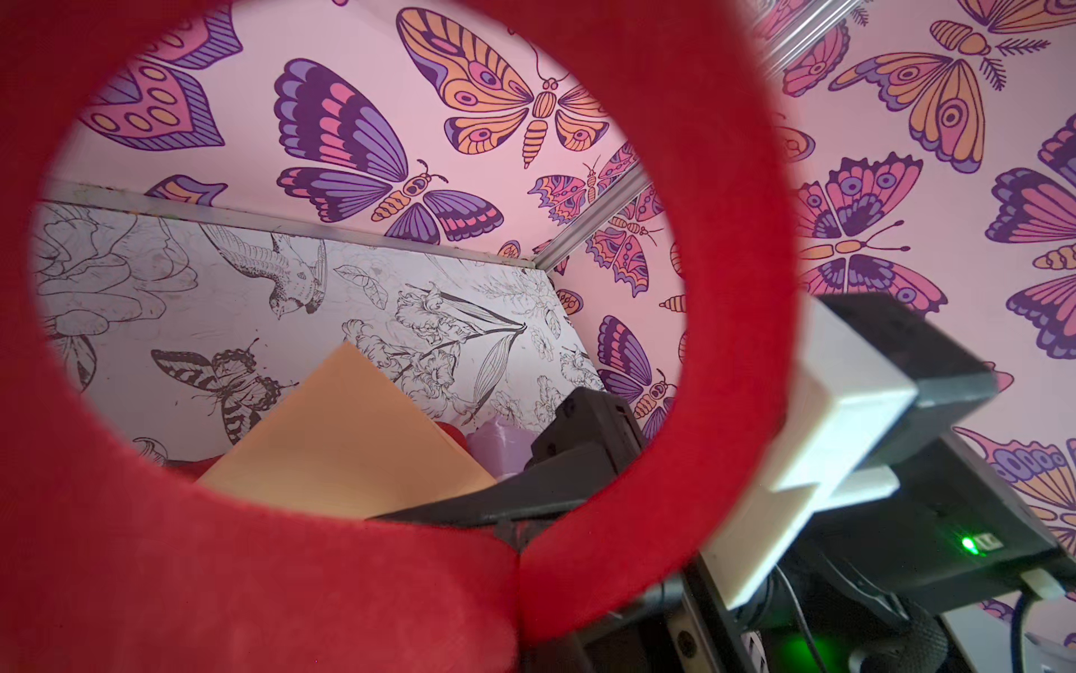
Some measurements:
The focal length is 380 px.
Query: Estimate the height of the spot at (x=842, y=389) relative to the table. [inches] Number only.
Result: 12.7
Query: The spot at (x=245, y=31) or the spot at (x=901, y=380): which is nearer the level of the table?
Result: spot at (x=245, y=31)
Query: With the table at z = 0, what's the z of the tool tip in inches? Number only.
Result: 9.8
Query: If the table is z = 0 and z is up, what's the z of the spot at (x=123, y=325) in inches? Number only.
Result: 0.0
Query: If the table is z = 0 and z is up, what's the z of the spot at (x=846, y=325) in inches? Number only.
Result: 13.0
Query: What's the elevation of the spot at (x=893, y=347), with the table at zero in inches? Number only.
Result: 13.1
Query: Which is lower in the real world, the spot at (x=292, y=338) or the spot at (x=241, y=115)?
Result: spot at (x=292, y=338)
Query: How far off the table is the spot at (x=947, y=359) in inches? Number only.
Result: 13.3
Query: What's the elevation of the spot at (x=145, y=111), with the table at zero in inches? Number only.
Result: 2.5
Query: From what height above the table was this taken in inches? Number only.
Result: 12.8
